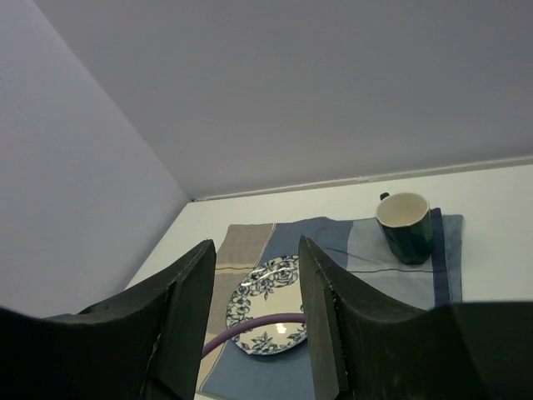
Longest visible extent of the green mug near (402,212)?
5 inches

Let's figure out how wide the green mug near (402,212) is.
3 inches

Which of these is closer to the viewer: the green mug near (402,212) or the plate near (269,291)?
the green mug

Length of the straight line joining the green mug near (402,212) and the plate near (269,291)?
12 inches

